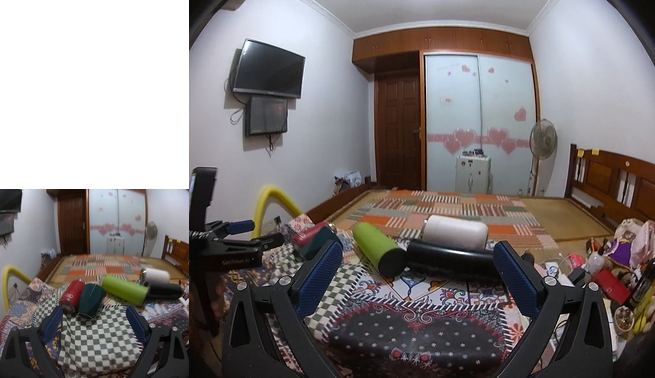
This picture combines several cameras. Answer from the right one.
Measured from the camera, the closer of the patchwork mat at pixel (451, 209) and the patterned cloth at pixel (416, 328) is the patterned cloth.
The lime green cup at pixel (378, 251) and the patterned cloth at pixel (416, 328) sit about 0.16 m from each other.
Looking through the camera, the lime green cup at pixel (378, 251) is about 0.31 m away.
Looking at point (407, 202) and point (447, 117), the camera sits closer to point (407, 202).
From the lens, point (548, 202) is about 1.21 m away.
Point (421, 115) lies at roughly 2.09 m from the camera.
